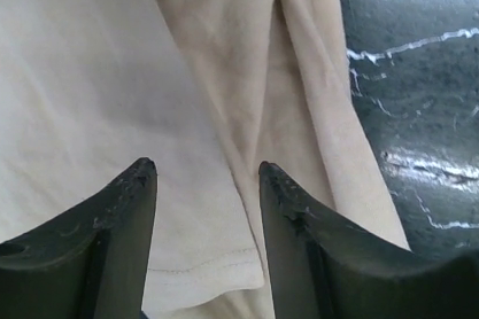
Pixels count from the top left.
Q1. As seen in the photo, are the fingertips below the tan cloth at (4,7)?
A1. Yes.

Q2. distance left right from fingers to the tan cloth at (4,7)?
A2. The TCP must translate sideways to align with the tan cloth at (4,7), by 9.2 centimetres to the left.

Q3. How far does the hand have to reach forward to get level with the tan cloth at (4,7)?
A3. The along-axis distance from the fingertips to the tan cloth at (4,7) works out to 8.2 centimetres.

